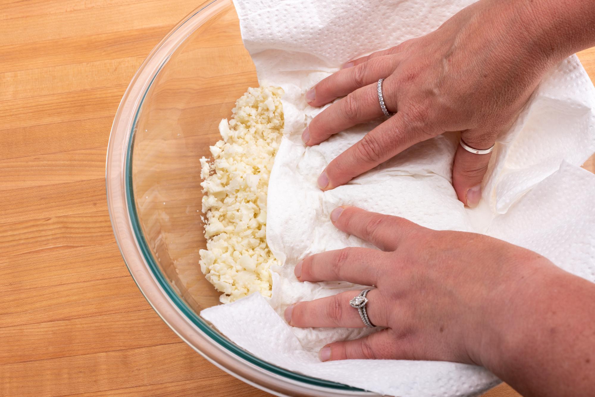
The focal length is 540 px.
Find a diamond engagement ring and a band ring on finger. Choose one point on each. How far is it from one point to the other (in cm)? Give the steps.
Diamond engagement ring: pixel (361, 307), depth: about 28.3 cm
Band ring on finger: pixel (382, 99), depth: about 33.3 cm
Difference across the image: about 12.0 cm
Depth difference = 33.3 - 28.3 = 5.0 cm
Total distance = sqrt(difference across the image^2 + depth difference^2) = sqrt(12.0^2 + 5.0^2) = 13.0 cm
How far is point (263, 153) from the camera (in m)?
0.38
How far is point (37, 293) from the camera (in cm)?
35.9
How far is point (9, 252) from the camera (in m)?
0.37
